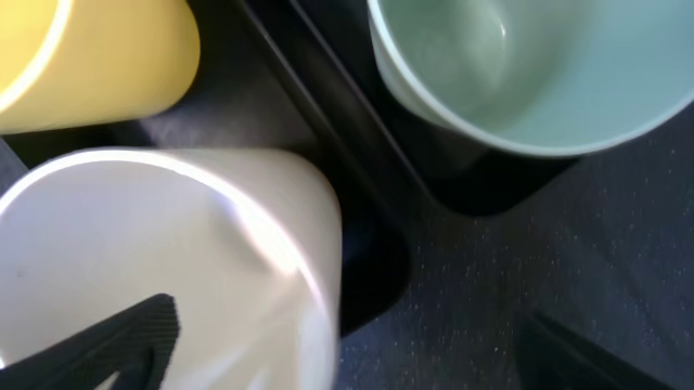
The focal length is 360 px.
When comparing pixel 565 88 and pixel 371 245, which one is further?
pixel 371 245

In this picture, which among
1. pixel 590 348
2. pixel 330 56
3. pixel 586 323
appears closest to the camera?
pixel 590 348

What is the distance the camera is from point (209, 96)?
14.7cm

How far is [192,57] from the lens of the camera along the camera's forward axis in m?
0.137

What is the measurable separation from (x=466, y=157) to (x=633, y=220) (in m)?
0.079

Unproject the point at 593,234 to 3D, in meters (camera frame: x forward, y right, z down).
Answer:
(0.156, 0.110, 0.016)

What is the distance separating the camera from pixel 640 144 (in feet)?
0.489

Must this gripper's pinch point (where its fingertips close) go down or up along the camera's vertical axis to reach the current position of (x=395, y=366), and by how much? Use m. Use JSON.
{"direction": "down", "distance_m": 0.046}

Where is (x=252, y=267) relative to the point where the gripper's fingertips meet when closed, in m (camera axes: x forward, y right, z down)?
(0.060, -0.042, -0.004)

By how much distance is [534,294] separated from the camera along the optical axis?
0.162 meters

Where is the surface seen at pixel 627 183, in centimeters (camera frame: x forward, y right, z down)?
(15.1, 12.1, -0.6)

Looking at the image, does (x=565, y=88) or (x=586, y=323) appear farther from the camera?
(x=586, y=323)

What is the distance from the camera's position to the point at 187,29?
12.8cm

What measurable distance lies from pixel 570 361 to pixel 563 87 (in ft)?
0.269

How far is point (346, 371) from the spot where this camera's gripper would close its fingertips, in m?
0.088

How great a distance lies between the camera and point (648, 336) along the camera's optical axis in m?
0.165

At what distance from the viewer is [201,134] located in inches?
5.89

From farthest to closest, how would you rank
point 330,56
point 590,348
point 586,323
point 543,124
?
point 586,323 > point 330,56 > point 543,124 > point 590,348

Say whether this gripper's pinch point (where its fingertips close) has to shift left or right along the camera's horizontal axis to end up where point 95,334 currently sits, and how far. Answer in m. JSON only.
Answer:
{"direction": "left", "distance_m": 0.050}

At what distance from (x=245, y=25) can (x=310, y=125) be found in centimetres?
4.7

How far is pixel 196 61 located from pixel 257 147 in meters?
0.042

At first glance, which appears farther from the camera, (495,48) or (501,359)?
(501,359)

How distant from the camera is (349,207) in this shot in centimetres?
15.5

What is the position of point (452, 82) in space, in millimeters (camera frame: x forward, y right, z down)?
(148, 45, -48)

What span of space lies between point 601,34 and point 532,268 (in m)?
0.098

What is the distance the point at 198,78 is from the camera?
146mm

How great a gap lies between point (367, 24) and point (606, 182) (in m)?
0.122
